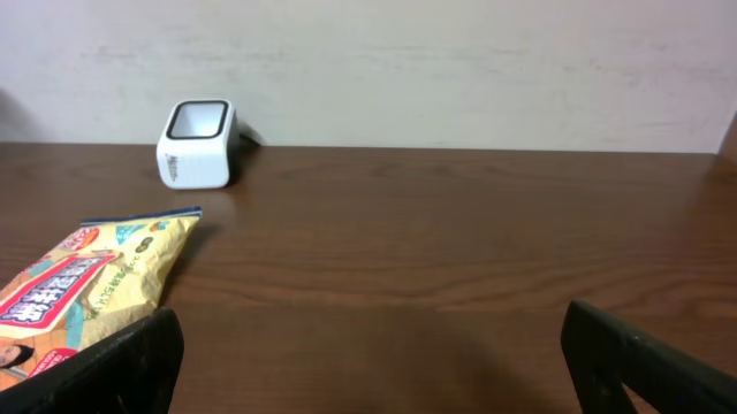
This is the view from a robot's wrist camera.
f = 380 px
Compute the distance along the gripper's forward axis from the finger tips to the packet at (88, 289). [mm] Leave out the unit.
163
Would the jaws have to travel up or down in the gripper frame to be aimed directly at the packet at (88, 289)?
down
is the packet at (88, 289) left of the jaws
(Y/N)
Y
